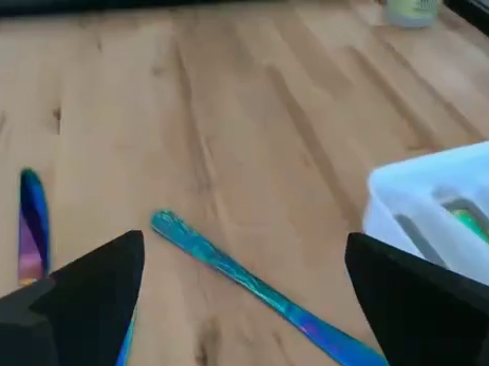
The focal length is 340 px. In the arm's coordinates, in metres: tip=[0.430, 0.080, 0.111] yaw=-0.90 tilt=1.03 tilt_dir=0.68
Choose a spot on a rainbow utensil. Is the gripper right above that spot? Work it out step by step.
Rainbow utensil: at (352, 353)
Spot straight below the gripper: (236, 347)
Error right in the image ≈ 0.070 m
Error up in the image ≈ -0.003 m
Image right, in the arm's axes = (cos(yaw), sin(yaw)) = (cos(-0.90), sin(-0.90)) = (0.622, -0.783)
Image up, in the arm's axes = (-sin(yaw), cos(yaw)) = (0.783, 0.622)
Move = error right × image right + error up × image up = 0.070 × (0.622, -0.783) + (-0.003) × (0.783, 0.622) = (0.041, -0.057) m
Goal = tip + move = (0.430, 0.080) + (0.041, -0.057) = (0.471, 0.023) m
Length of the move = √(0.041² + (-0.057)²) = 0.070 m
Lined up (within 0.02 m)? 0.070 ≥ 0.02, so no
